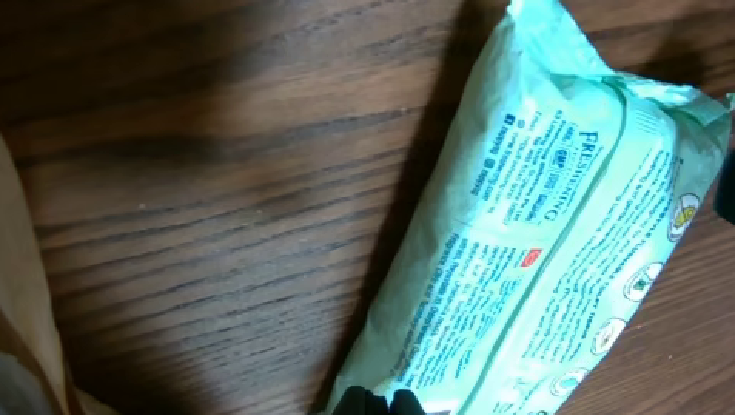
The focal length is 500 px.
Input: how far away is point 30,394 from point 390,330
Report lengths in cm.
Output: 7.0
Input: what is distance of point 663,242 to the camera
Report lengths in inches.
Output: 4.8
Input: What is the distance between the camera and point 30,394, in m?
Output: 0.078
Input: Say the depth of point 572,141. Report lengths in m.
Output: 0.098
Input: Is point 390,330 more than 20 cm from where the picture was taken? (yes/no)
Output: no
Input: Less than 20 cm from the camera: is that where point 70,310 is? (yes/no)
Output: yes
